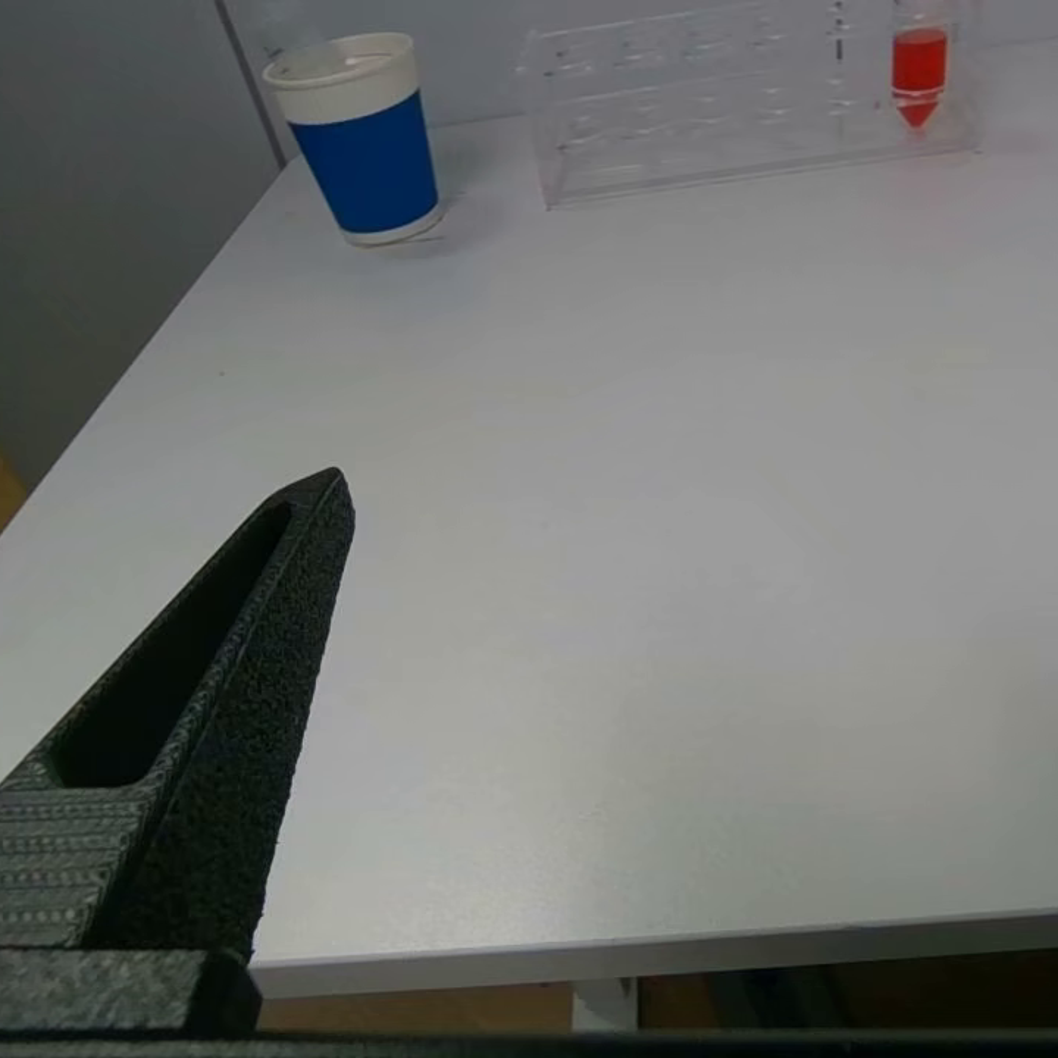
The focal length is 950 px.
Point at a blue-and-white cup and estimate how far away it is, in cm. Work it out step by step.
Pixel: (344, 83)
Edge pixels: (304, 151), (425, 129)
Span in the image = √((425 − 304)² + (151 − 129)²) = 123 px
Actual span ≈ 6.4 cm
Depth = focal length × actual span / span in the image = 950 × 6.4 / 123 = 49.4 cm
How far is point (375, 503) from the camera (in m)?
0.351
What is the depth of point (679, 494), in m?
0.330
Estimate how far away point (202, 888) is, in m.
0.079
